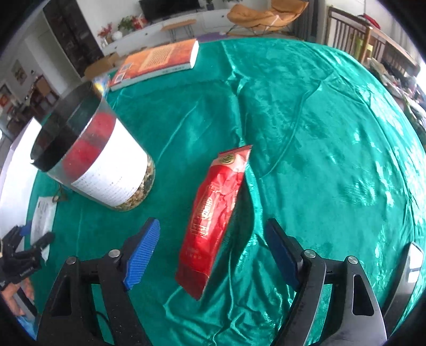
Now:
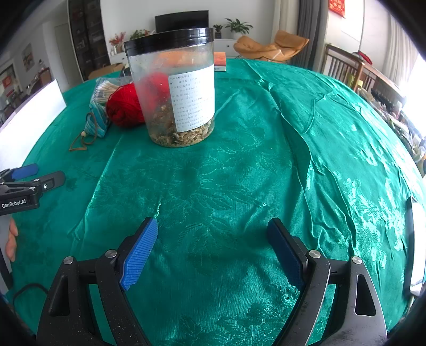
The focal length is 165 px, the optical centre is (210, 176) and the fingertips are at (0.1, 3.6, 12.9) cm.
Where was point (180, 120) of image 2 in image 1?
[107, 202]
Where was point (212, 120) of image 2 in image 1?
[149, 175]
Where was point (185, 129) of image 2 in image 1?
[117, 204]
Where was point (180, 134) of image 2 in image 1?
[116, 206]
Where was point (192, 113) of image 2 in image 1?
[113, 195]
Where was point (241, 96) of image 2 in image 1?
[196, 115]
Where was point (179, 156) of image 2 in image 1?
[122, 223]
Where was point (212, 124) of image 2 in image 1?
[151, 178]
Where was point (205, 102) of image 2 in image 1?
[120, 181]
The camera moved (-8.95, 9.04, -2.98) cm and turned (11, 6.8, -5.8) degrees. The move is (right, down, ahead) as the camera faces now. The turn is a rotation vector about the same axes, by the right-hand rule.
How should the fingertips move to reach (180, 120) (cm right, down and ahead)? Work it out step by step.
Same point in image 1: (107, 202)
Lens distortion: too large to triangulate
Depth ≈ 14.5 cm
Right of the camera ≈ -2.8 cm
Down from the camera ≈ -5.2 cm
From the fingertips = (right, down, depth) - fingertips = (-2.8, -5.2, 14.5) - (0.1, 3.6, 12.9) = (-2.9, -8.8, 1.6) cm
Between the fingers? no
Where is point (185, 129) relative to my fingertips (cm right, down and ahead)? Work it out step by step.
Same point in image 1: (117, 204)
Lens distortion: too large to triangulate
Depth ≈ 15.5 cm
Right of the camera ≈ -2.5 cm
Down from the camera ≈ -4.6 cm
From the fingertips = (right, down, depth) - fingertips = (-2.5, -4.6, 15.5) - (0.1, 3.6, 12.9) = (-2.6, -8.2, 2.6) cm
Between the fingers? no
